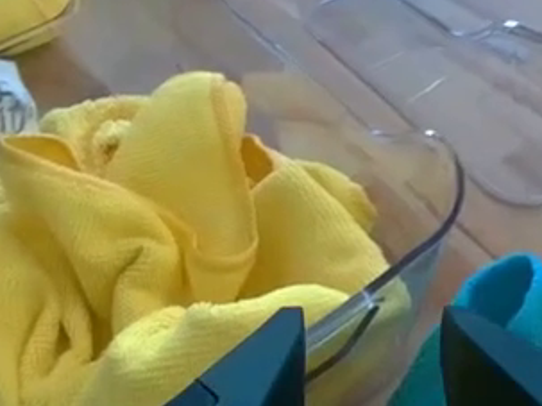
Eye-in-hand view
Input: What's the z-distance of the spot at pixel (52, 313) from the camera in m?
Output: Around 0.228 metres
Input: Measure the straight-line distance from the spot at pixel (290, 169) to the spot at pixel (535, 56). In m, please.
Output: Around 0.210 metres
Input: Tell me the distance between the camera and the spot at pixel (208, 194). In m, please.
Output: Around 0.240 metres
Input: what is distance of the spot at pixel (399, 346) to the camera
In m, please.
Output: Around 0.251 metres
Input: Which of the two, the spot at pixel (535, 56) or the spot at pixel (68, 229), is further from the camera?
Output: The spot at pixel (535, 56)
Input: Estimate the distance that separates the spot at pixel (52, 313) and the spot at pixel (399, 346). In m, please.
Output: Around 0.143 metres
